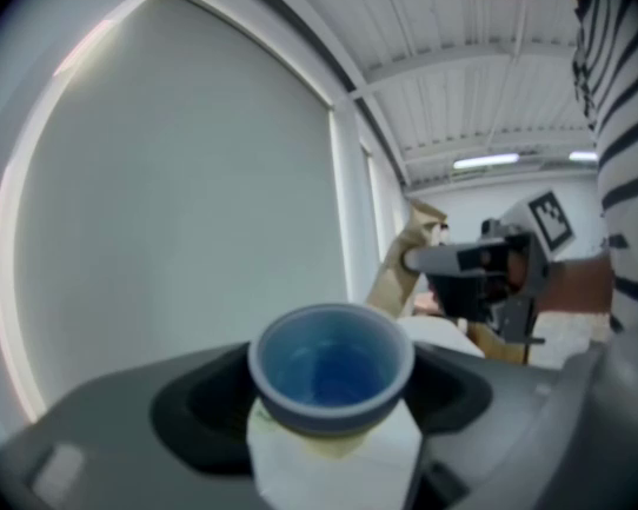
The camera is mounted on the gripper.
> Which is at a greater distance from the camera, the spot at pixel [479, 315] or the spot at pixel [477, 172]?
The spot at pixel [477, 172].
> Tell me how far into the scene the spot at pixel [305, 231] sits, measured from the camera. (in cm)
Roughly 90.6 cm.
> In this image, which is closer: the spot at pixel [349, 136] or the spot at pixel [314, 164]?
The spot at pixel [314, 164].
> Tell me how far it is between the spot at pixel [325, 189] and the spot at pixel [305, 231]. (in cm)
Roughly 40.0 cm.
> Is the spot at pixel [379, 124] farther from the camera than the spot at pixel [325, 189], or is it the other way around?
The spot at pixel [379, 124].
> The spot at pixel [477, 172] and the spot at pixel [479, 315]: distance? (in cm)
Roughly 451.3 cm.
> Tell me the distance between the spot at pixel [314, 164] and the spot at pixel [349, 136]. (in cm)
Roughly 50.9 cm.
